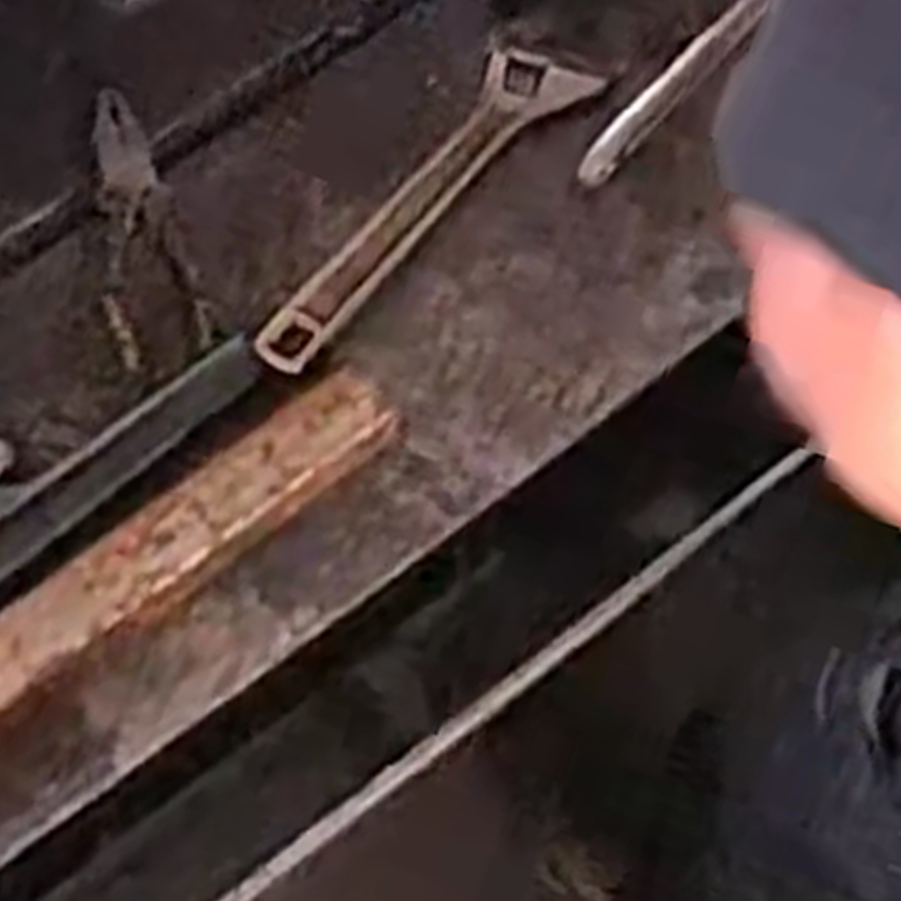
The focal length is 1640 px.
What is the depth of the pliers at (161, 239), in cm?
96.3
